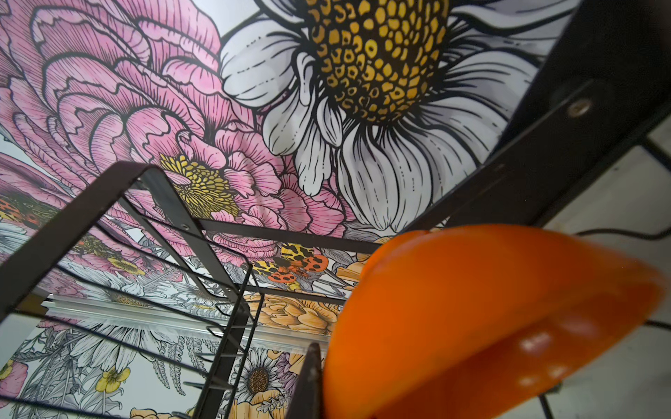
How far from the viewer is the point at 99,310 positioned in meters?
0.658

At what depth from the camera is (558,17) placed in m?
0.119

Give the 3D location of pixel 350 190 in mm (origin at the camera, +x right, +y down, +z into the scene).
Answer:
(21, -28, 227)

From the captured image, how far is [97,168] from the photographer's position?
0.258 meters

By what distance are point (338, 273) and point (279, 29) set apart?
28.8cm

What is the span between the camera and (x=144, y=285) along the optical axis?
523 mm

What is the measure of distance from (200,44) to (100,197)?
0.110 m

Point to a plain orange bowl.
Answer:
(471,308)

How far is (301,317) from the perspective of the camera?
0.539 m

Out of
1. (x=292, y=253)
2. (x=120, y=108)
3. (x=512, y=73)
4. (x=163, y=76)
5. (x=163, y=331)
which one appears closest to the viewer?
(x=512, y=73)

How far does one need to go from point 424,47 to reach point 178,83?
0.557 ft

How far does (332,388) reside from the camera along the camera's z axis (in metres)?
0.063

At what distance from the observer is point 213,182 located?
245 mm

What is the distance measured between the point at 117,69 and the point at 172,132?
0.049 metres

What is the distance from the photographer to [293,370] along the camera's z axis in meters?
0.602

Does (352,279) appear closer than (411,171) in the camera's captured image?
No

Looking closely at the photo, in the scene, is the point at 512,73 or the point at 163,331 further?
the point at 163,331

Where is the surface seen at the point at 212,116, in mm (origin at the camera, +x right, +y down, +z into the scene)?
(-94, -79, 189)
